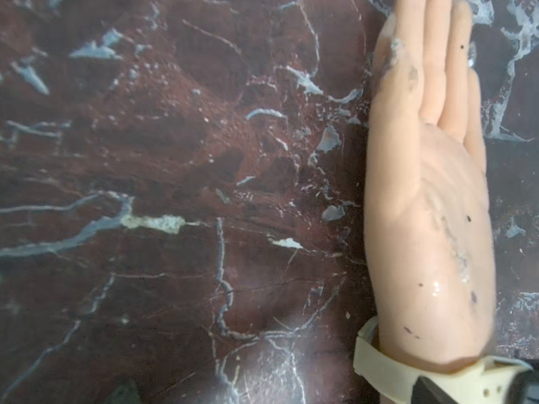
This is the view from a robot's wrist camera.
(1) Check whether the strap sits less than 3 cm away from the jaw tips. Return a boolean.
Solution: False
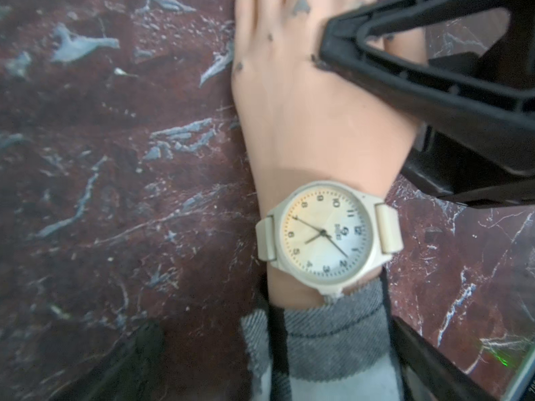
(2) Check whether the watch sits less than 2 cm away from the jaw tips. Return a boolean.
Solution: False
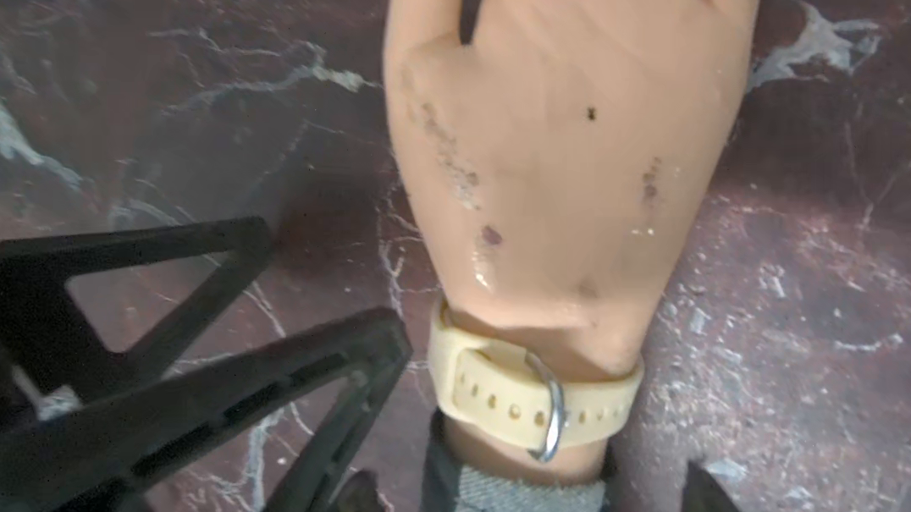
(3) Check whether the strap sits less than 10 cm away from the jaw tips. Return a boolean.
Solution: True
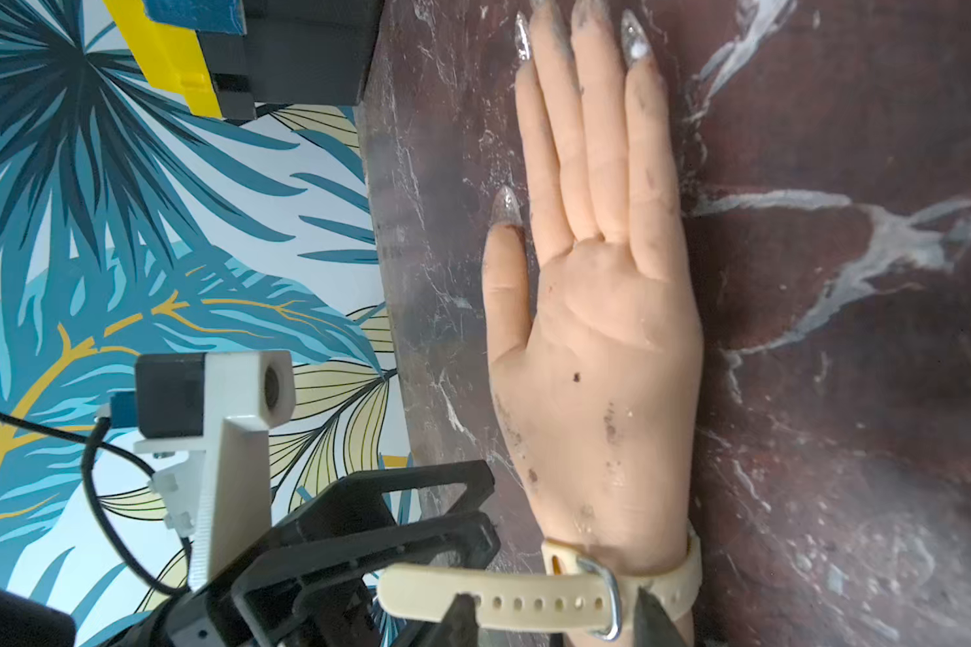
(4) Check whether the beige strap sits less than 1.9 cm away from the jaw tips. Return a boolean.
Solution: False
